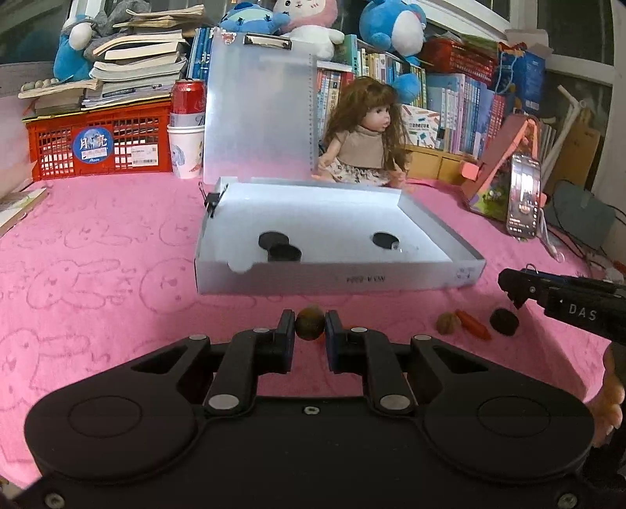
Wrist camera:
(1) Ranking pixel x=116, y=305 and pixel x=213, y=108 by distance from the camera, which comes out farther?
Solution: pixel x=213, y=108
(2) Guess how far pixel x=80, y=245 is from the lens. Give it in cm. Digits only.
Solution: 26.5
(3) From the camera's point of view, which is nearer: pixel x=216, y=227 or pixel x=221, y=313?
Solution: pixel x=221, y=313
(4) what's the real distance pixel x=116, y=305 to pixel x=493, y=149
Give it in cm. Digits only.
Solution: 72.7
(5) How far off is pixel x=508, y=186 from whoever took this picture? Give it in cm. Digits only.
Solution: 50.6
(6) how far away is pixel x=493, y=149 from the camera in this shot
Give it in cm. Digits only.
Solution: 54.7
